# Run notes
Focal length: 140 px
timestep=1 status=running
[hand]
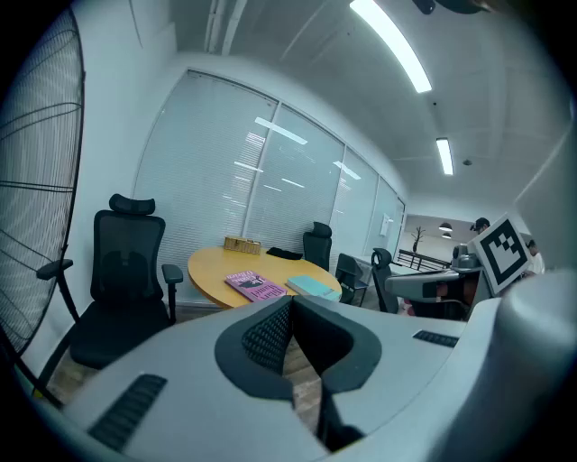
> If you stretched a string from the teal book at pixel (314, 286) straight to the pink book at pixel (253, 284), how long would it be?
Approximately 0.31m.
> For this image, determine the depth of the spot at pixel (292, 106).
1.23m or so.
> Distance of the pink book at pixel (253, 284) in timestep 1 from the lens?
That's 0.53m.
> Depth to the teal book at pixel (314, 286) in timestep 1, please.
0.66m from the camera.
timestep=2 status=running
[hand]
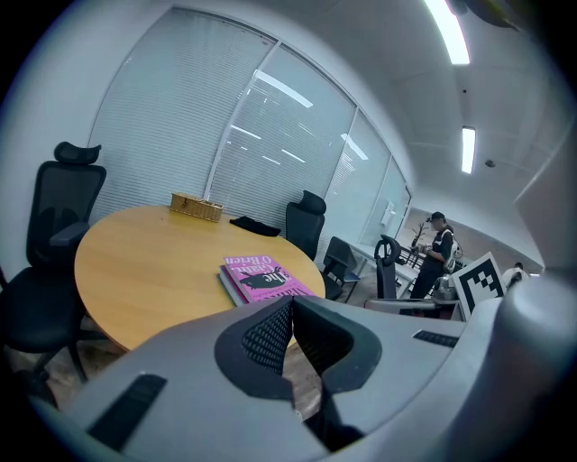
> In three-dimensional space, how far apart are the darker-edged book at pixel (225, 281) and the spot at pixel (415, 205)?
Roughly 4.69m.
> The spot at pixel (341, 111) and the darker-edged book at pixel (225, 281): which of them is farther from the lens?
The more distant is the spot at pixel (341, 111).
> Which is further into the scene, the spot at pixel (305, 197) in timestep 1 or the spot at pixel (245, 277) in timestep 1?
The spot at pixel (305, 197) in timestep 1, by depth.
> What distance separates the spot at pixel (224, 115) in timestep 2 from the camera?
0.72m from the camera.
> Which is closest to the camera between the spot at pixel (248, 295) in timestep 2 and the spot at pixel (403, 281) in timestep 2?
I'd say the spot at pixel (248, 295) in timestep 2.
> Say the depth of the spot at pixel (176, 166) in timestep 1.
Estimated at 0.87m.
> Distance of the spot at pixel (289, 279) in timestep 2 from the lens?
Its depth is about 0.34m.
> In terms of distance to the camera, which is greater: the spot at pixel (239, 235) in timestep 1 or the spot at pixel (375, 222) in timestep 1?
The spot at pixel (375, 222) in timestep 1, I'd say.
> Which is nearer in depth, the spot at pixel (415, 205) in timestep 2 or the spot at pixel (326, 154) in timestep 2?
It looks like the spot at pixel (326, 154) in timestep 2 is nearer.
